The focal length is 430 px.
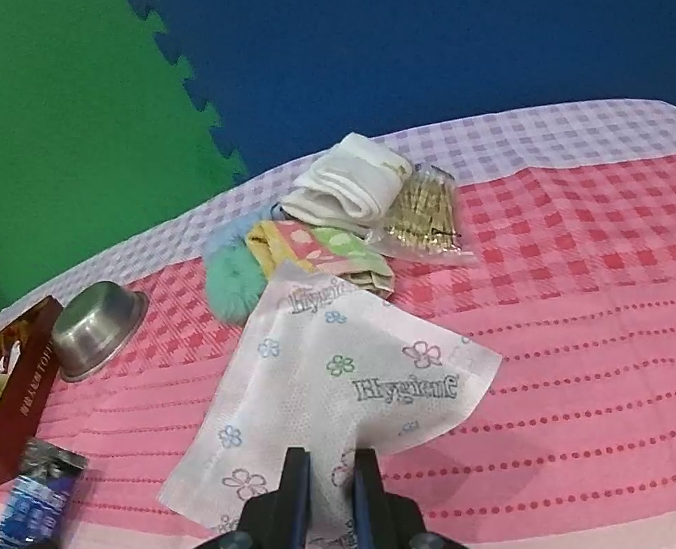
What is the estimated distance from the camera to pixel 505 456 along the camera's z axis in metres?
0.17

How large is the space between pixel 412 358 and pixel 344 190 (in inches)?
7.99

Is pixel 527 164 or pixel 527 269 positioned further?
pixel 527 164

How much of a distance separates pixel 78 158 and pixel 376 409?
2.022 ft

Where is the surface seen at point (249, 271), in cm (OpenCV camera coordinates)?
(-6.7, -0.3, 32.2)

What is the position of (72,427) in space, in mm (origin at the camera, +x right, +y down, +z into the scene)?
(-231, 123, 299)

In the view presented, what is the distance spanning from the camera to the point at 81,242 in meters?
0.62

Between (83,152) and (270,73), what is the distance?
0.30 m

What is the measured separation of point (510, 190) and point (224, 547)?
1.105 ft

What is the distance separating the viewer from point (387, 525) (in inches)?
2.91

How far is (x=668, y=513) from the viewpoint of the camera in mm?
118

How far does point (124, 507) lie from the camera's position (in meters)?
0.22

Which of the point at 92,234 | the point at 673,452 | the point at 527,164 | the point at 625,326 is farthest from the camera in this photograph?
the point at 92,234

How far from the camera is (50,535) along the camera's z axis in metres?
0.20

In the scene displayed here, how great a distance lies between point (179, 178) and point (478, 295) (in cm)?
45.3

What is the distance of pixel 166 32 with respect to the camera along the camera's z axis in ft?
1.41

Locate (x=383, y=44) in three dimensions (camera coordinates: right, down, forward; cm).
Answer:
(5.3, -26.8, 43.8)

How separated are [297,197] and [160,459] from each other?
212mm

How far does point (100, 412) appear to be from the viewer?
0.30 metres

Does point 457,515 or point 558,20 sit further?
point 558,20

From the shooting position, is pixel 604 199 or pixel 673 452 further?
pixel 604 199

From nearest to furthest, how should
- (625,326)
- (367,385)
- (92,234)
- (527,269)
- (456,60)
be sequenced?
(367,385) < (625,326) < (527,269) < (456,60) < (92,234)

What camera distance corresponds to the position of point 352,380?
0.11 meters
